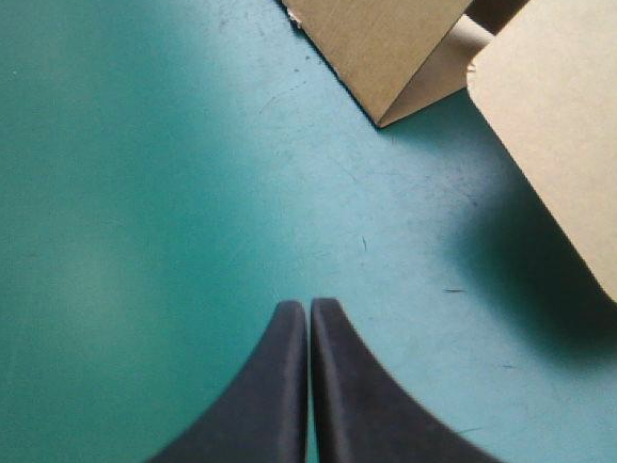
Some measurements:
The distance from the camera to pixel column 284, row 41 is 37.1 cm.
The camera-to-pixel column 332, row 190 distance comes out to 30.7 cm.
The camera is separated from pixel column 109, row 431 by 26.2 cm.
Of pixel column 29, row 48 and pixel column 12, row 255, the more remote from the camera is pixel column 29, row 48.
